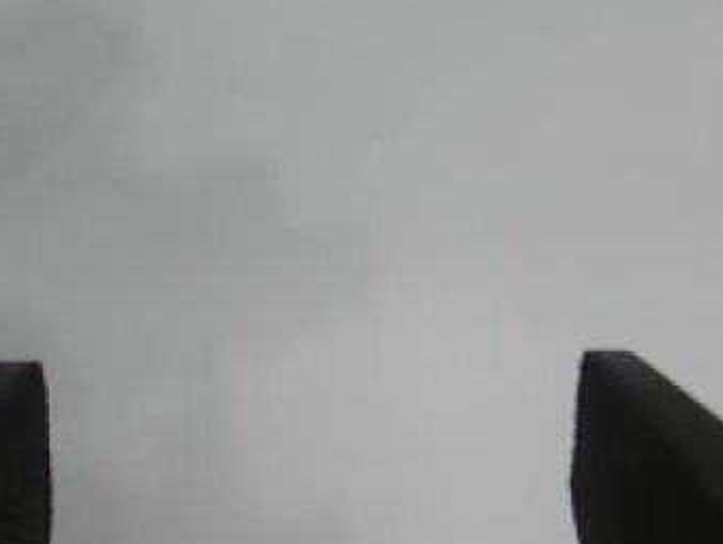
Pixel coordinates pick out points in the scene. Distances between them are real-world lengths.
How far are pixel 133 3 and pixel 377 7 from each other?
100 millimetres

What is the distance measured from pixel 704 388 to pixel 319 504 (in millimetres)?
124

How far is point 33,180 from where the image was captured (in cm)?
38.6

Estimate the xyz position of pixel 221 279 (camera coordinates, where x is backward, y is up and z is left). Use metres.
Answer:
(-0.367, -0.003, 0.047)

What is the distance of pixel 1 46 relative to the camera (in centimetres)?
42.1

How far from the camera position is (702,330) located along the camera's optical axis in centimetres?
36.2

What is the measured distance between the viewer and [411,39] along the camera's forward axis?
42.7cm

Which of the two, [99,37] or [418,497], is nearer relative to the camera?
[418,497]

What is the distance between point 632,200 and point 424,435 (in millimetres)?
116

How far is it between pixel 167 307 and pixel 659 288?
161 millimetres

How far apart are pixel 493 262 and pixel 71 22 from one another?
0.195 meters

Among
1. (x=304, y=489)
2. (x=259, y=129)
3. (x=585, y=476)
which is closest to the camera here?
(x=585, y=476)

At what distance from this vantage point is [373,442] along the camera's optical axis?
33.8 cm

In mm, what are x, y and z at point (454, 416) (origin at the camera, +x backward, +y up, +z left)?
(-344, -44, -28)

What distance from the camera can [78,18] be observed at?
0.430m

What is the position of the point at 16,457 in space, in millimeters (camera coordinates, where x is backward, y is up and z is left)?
(-108, -18, 34)

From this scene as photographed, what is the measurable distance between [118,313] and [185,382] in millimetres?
34

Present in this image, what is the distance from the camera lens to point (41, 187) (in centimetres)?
38.5

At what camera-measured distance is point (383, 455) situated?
1.104ft

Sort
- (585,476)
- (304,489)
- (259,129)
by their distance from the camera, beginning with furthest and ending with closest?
(259,129) → (304,489) → (585,476)

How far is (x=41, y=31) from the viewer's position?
0.426 metres

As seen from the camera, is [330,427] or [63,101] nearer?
[330,427]

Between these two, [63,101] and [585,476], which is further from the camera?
[63,101]
